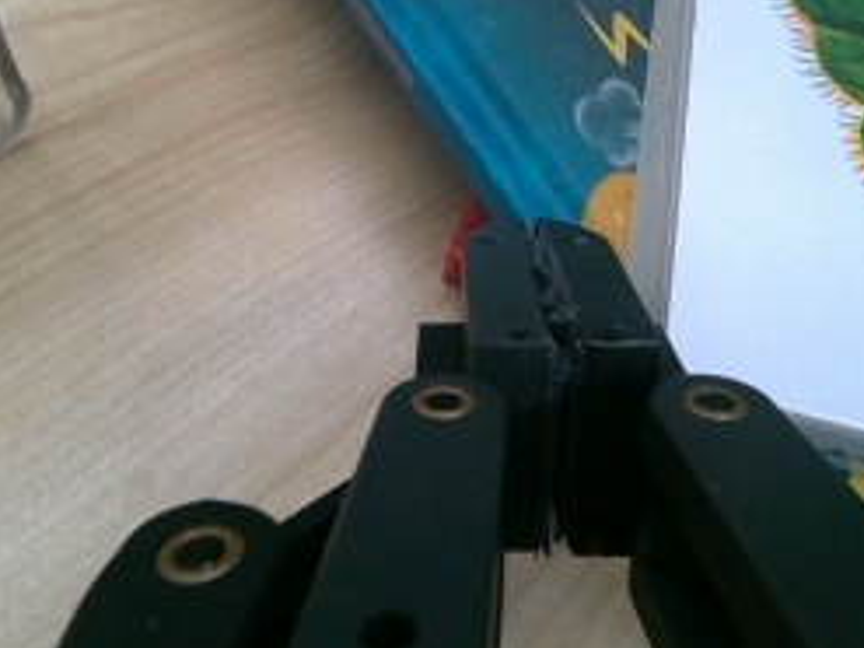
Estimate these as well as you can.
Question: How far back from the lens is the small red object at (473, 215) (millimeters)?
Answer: 139 millimeters from the camera.

